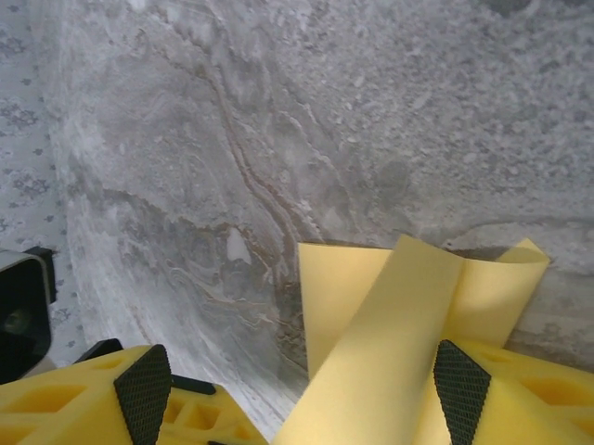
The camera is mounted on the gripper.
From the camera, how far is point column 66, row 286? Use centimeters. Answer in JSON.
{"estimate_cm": 62.2}
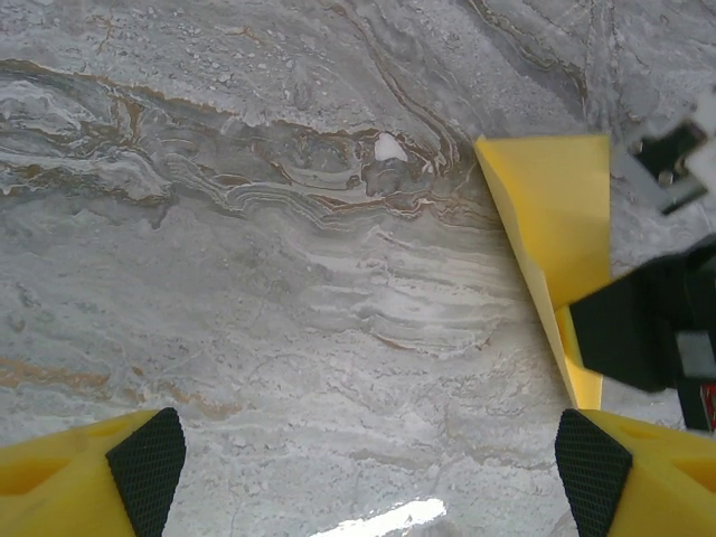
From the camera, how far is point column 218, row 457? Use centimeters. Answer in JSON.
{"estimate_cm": 18.7}
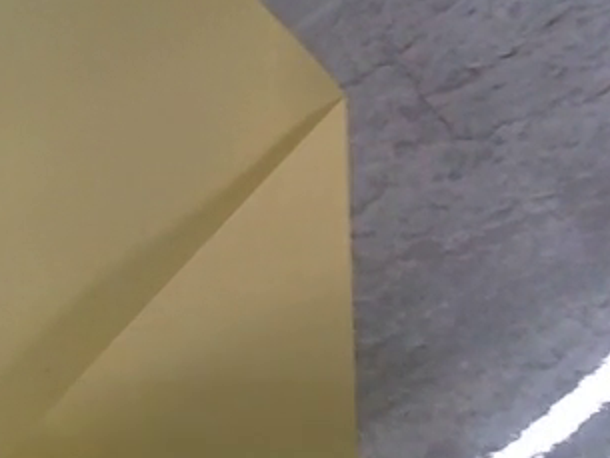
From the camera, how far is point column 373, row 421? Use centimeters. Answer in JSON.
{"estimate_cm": 14.3}
